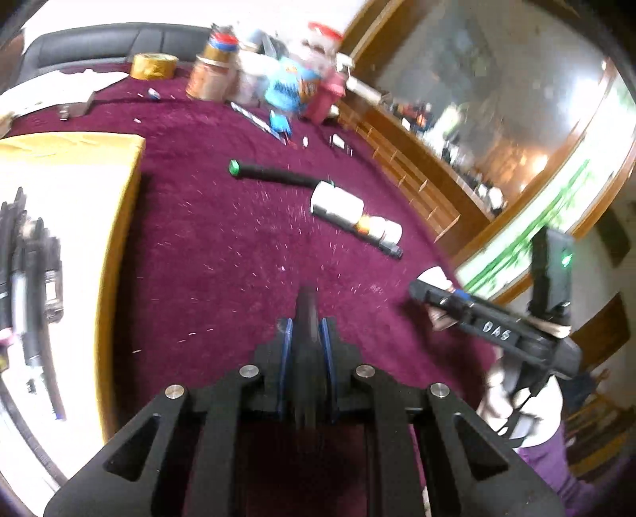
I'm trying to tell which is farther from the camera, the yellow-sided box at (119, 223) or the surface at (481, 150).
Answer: the surface at (481, 150)
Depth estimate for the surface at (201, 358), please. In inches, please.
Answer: 4.9 inches
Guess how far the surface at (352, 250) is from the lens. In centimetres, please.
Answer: 24.8 centimetres
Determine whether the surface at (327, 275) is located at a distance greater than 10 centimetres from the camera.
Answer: yes
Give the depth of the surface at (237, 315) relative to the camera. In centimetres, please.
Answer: 15.2 centimetres
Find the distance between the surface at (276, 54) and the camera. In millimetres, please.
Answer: 350 millimetres
